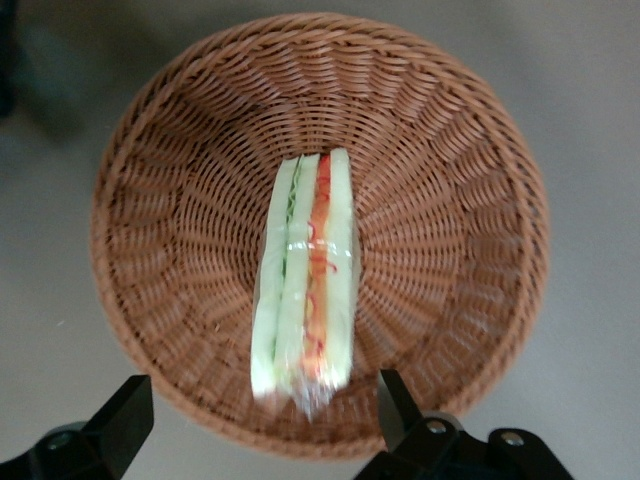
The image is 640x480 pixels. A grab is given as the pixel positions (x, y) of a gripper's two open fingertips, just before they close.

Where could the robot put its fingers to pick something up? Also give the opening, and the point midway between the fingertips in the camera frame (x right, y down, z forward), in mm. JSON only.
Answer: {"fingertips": [[228, 308], [378, 294]], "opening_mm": 81, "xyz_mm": [-11, 30, 207]}

